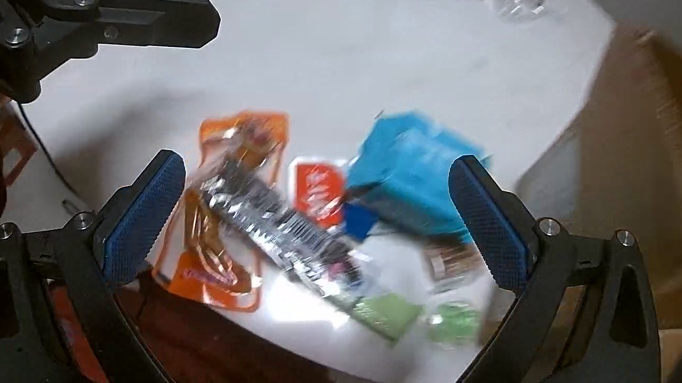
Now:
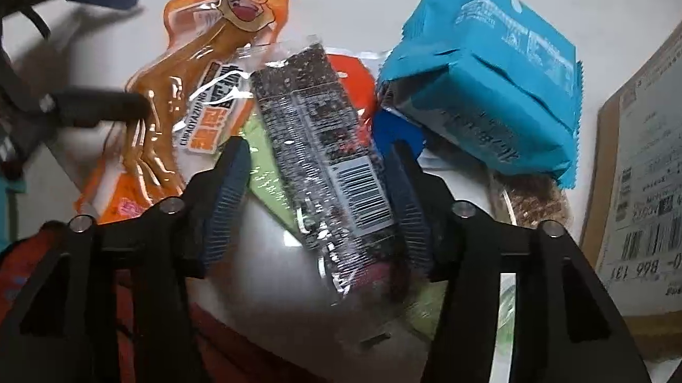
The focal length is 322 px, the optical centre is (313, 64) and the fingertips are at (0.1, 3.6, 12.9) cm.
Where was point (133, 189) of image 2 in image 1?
[195, 262]
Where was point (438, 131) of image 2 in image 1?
[383, 212]
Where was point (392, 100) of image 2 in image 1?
[355, 195]
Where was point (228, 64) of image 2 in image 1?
[251, 178]
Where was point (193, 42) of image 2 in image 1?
[224, 163]
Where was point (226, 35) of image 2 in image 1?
[247, 158]
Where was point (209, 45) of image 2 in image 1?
[236, 165]
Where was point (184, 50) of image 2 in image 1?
[219, 168]
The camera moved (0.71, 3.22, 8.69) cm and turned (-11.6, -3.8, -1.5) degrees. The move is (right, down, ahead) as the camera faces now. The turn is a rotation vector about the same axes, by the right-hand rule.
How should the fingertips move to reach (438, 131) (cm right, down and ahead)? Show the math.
Same point in image 1: (383, 212)
Lens distortion: significant, but it mostly cancels in the depth
With the camera's turn undone = (383, 212) rotated by (11.6, 3.8, 1.5) degrees = (397, 142)
Shift in x = 397 - 438 = -41 px
Pixels from centre = 397 - 313 = 84 px
Depth = (focal length · move right - pixels from centre · move ahead) / shift = (322 · 0.71 - 84 · 8.69) / (-41) = (228.62 - 729.96) / (-41) = -501.34 / (-41) = 12.2 cm
Right of the camera ≈ 5.0 cm
Down from the camera ≈ 2.7 cm
Offset = (right, down, depth) - fingertips = (5.0, 2.7, 12.2) - (0.1, 3.6, 12.9) = (4.9, -0.9, -0.7) cm
Is that point where the fingertips would close? maybe
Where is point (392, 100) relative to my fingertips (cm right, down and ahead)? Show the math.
Same point in image 1: (355, 195)
Lens distortion: too large to triangulate
Depth by eye ≈ 13.5 cm
Right of the camera = (x - centre x) · depth / focal length = (392 - 313) · 13.5 / 322 = 3.3 cm
Down from the camera = (y - centre y) · depth / focal length = (100 - 64) · 13.5 / 322 = 1.5 cm
Offset = (right, down, depth) - fingertips = (3.3, 1.5, 13.5) - (0.1, 3.6, 12.9) = (3.2, -2.1, 0.6) cm
Is that point where the fingertips would close? no
